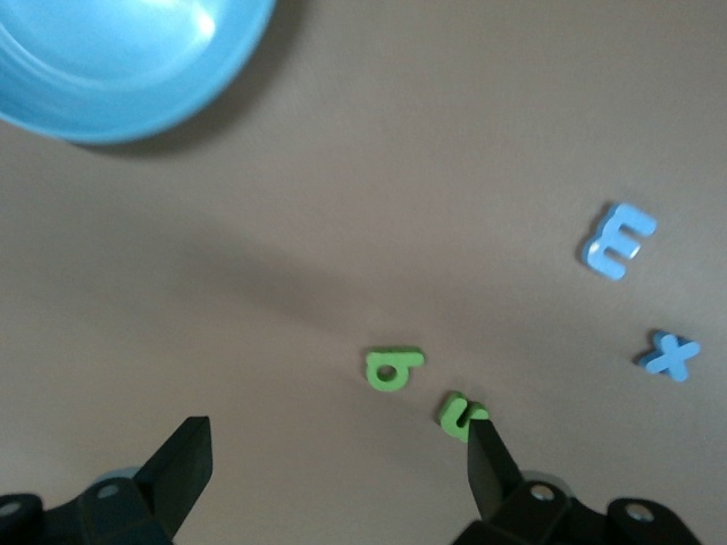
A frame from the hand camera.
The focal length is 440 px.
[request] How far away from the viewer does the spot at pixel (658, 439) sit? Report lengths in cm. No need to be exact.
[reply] Somewhere near 26 centimetres.
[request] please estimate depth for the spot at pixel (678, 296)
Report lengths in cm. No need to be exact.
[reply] Close to 24 centimetres.
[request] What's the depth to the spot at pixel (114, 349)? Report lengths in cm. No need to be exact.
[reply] That's 26 centimetres.
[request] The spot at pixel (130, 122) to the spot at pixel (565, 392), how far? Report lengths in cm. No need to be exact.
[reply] Roughly 28 centimetres.
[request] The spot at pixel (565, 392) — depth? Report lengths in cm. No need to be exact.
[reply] Estimated at 26 centimetres.
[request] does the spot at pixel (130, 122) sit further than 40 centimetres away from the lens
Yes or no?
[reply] No.
